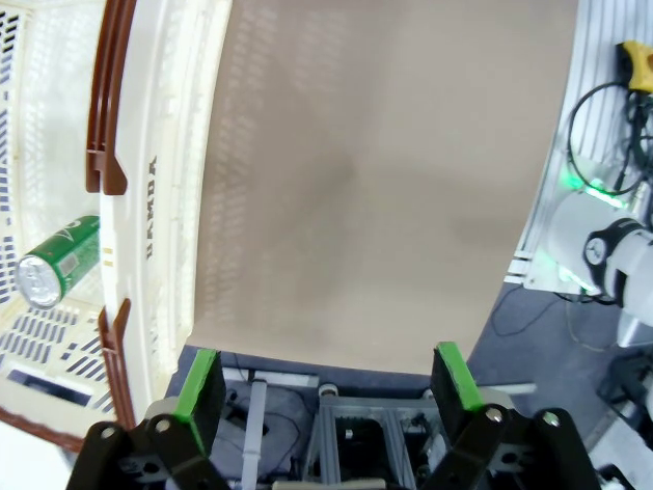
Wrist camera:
does the spot at pixel column 329, row 295 exceed 90 cm in distance from the camera
[A] Yes [B] No
B
does the spot at pixel column 205, row 148 exceed 70 cm in distance from the camera
[A] No [B] Yes
A
does the spot at pixel column 270, row 467 exceed 320 cm in distance from the camera
[A] No [B] Yes
A
does the spot at pixel column 221, row 330 exceed 29 cm in distance from the camera
[A] Yes [B] No
A
does the spot at pixel column 349, row 321 exceed 20 cm in distance from the camera
[A] Yes [B] No
A
does the spot at pixel column 274, row 415 exceed 300 cm in distance from the camera
[A] No [B] Yes
A
Depth of the spot at pixel column 423, row 395 from the viewer?
[A] 160 cm [B] 75 cm
A
how far apart the spot at pixel column 270, row 467 and the spot at pixel column 423, row 395
[A] 53 cm [B] 91 cm
B
